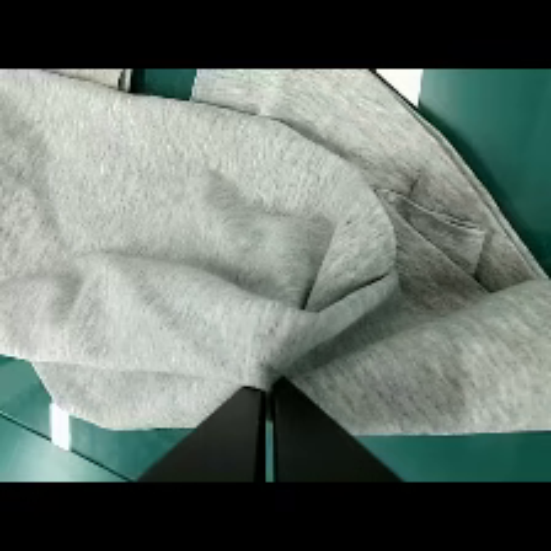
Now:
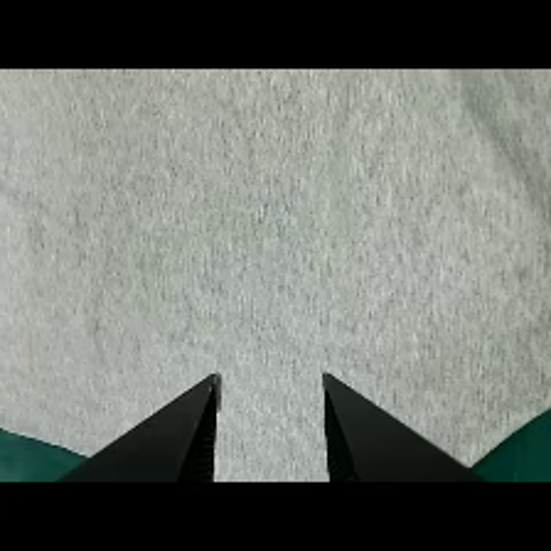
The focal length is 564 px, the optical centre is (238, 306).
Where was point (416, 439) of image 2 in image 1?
on the gripper
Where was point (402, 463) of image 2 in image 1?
on the gripper
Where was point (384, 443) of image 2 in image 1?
on the gripper
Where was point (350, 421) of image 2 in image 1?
on the gripper
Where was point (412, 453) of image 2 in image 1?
on the gripper
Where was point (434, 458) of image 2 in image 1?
on the gripper
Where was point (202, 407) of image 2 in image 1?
on the gripper
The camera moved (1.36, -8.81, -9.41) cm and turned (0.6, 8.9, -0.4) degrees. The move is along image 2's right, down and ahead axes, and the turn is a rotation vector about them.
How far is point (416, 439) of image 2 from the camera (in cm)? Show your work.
Same point in image 1: it moves with the camera, so can't triangulate
Depth by eye ≈ 12.5 cm
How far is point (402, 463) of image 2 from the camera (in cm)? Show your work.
Same point in image 1: it moves with the camera, so can't triangulate
Depth by eye ≈ 11.4 cm
